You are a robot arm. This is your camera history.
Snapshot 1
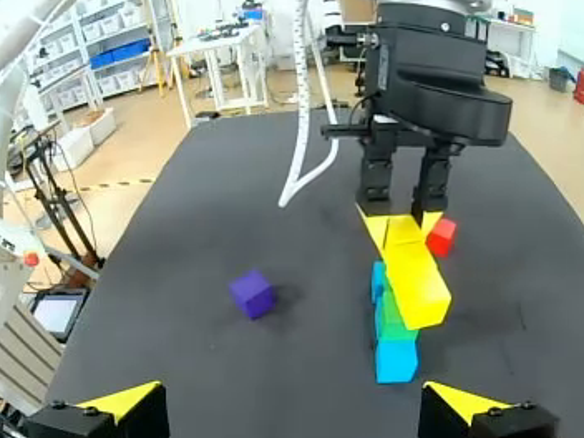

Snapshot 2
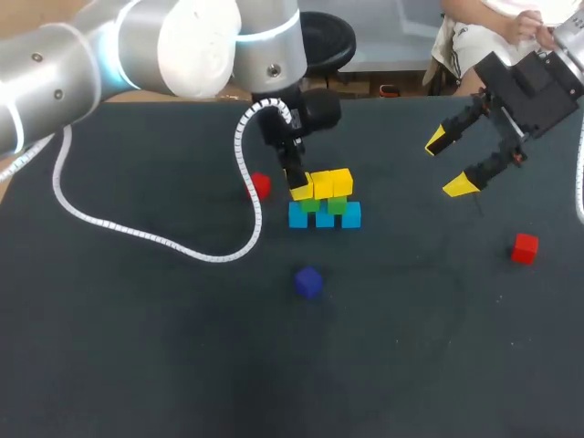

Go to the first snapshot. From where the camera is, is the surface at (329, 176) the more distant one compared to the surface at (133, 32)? no
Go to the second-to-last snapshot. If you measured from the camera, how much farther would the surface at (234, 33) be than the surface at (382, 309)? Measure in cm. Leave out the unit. 188
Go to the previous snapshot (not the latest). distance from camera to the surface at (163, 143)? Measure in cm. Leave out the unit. 256
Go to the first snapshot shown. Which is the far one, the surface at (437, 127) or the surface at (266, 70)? surface at (266, 70)
